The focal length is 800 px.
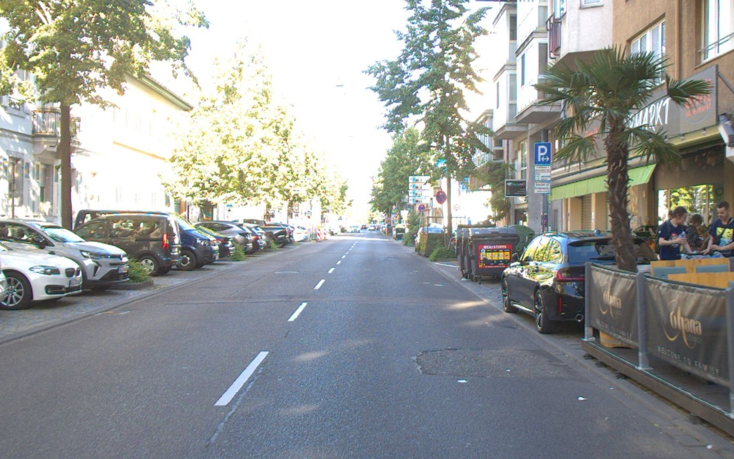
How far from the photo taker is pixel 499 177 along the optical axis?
4133 cm

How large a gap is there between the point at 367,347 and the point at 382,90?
82.8 ft

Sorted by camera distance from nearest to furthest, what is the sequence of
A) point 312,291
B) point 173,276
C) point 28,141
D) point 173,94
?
point 312,291 < point 173,276 < point 28,141 < point 173,94

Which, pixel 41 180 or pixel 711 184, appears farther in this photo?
pixel 41 180

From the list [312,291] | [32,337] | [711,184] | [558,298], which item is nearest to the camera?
[558,298]

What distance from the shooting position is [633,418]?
21.7 feet

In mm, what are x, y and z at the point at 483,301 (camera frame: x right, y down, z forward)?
(2509, 1484, 17023)

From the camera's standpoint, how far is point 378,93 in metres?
34.5

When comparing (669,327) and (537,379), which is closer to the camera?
(669,327)

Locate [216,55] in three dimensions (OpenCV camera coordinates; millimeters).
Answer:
(-8584, -9484, 45657)

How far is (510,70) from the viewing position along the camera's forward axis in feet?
123

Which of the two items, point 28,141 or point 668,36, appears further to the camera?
point 28,141

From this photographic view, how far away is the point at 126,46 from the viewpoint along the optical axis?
21.9 meters

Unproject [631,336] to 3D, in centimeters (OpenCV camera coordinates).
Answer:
(276, 106, 824)

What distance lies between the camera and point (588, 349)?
32.4 feet

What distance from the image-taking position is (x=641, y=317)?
7.92 m

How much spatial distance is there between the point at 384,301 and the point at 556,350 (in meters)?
6.31

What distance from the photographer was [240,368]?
8774 millimetres

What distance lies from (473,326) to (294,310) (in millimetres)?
3509

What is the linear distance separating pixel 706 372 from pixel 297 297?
11.8 metres

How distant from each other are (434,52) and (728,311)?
31.4 meters

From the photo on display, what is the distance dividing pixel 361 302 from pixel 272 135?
3071cm

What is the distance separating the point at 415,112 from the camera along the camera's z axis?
112ft
